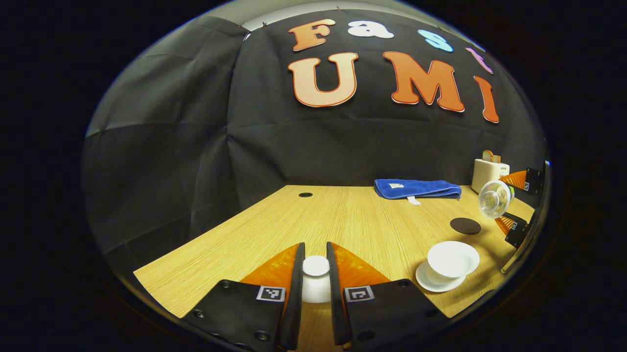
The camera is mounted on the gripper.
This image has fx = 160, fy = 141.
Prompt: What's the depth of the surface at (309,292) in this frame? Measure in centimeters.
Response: 7.5 centimeters

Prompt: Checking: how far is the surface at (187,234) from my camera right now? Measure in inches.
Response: 17.0 inches

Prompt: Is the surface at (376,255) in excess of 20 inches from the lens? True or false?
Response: False

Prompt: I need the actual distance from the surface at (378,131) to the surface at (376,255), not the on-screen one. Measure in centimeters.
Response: 51.1 centimeters

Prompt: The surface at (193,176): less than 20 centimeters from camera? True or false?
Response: False

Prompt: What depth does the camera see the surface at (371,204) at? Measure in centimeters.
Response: 47.0 centimeters

